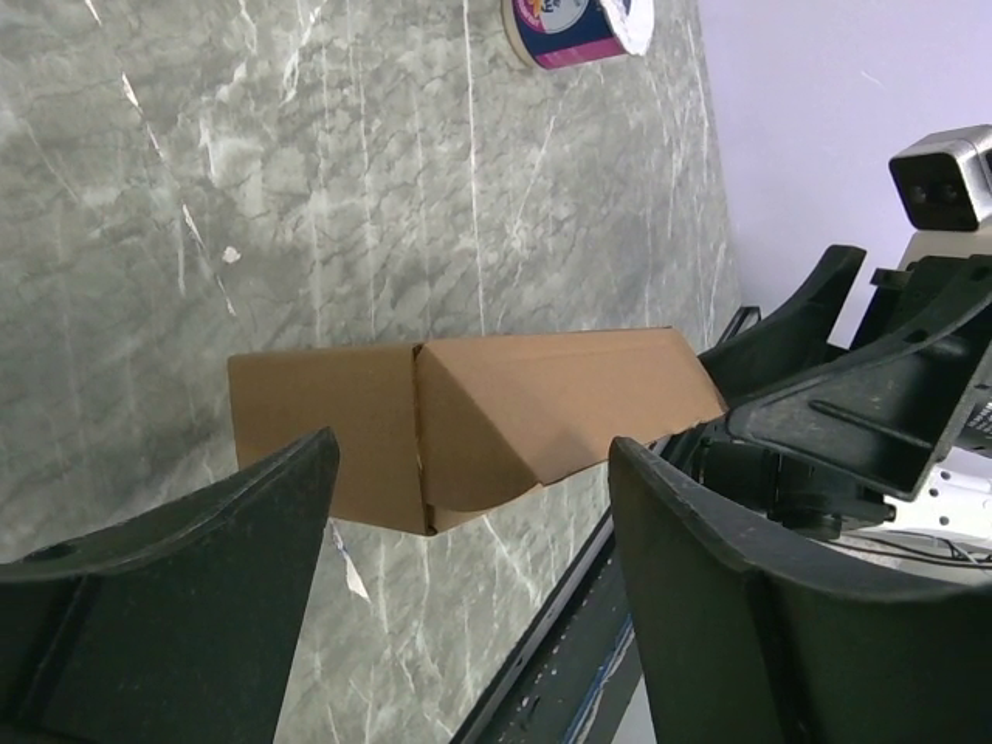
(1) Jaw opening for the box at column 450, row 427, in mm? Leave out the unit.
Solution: 48
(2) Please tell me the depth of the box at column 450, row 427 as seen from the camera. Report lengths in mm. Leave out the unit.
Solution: 155
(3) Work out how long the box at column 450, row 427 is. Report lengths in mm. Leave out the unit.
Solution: 186
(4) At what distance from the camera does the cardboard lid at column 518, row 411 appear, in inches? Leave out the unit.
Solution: 6.2
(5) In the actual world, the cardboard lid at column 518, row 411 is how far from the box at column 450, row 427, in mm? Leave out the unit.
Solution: 18
